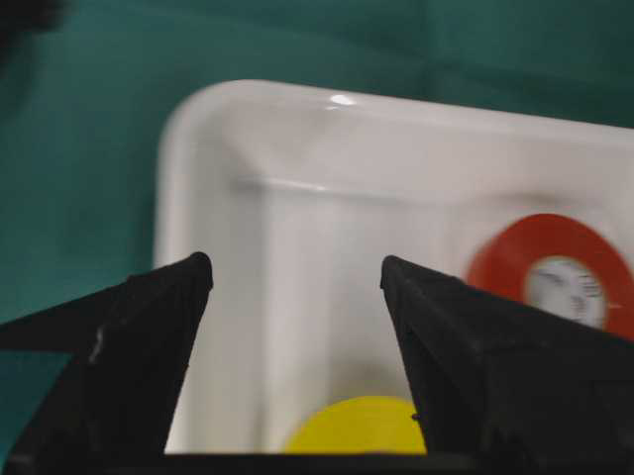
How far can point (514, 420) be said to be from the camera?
0.085m

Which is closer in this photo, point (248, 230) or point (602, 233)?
point (248, 230)

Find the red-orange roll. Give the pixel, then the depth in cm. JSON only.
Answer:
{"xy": [555, 282], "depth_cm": 26.5}

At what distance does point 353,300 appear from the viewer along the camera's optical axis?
0.860 ft

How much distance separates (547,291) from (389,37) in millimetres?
139

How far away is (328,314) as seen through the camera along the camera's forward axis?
0.846 feet

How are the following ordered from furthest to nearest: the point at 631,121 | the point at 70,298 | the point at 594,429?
1. the point at 631,121
2. the point at 70,298
3. the point at 594,429

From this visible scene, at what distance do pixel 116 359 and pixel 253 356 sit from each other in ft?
0.506

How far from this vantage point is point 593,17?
34.1cm

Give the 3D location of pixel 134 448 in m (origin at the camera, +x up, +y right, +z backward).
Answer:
(-0.036, -0.031, -0.113)

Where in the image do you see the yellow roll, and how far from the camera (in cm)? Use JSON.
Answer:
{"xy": [353, 427], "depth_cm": 22.8}

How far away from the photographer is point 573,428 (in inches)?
3.10

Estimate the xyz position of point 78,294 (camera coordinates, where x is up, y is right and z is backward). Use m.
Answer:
(-0.018, -0.087, -0.239)

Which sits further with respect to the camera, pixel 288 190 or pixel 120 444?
pixel 288 190

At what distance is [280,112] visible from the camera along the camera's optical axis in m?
0.241

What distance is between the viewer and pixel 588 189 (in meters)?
0.289

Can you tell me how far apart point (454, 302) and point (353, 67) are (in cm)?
20.5

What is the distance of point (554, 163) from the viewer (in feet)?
0.911

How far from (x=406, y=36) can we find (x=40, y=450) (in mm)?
275
